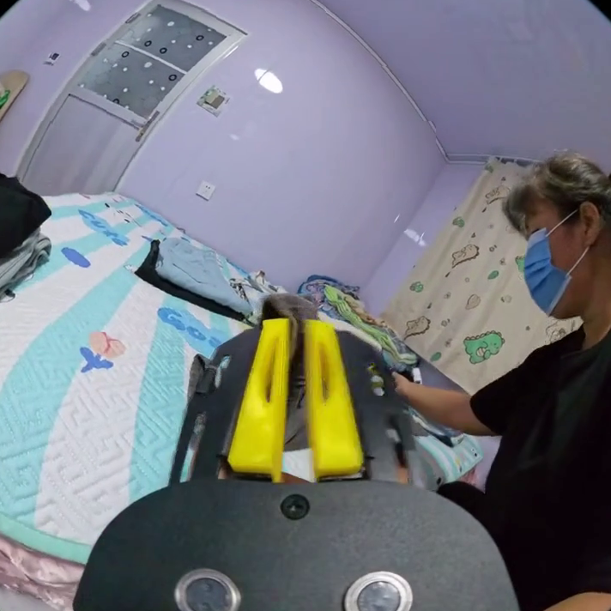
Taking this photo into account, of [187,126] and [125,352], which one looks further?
[187,126]

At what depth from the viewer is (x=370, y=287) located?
106.06 inches

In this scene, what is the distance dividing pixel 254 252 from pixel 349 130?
1.507 meters

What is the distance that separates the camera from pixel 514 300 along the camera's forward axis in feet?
4.641

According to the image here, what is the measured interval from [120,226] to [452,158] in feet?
11.561

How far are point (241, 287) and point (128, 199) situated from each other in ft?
4.101

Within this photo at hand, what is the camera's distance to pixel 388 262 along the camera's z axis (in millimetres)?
2672

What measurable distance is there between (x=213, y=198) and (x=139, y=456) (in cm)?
193.9

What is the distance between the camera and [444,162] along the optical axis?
2556 mm

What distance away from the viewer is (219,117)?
1.491m

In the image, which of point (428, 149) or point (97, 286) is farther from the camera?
point (428, 149)

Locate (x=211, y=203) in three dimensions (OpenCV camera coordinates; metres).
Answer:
(-0.748, -0.823, 1.755)

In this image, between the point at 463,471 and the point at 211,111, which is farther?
the point at 211,111

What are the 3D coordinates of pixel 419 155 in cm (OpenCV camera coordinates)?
(135.5, -179.9, 238.5)

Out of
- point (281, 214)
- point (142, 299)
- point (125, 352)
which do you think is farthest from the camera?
point (281, 214)

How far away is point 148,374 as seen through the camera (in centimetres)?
32.4

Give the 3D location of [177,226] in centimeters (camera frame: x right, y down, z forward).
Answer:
(-101.7, -63.6, 170.6)

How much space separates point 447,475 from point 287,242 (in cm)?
206.6

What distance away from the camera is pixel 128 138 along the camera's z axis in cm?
127.0

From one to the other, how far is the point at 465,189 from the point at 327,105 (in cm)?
174.5

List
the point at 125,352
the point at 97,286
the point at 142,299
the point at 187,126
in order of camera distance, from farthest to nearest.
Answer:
the point at 187,126 → the point at 142,299 → the point at 97,286 → the point at 125,352

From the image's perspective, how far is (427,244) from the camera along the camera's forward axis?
2.350 m

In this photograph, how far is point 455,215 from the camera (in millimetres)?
2107
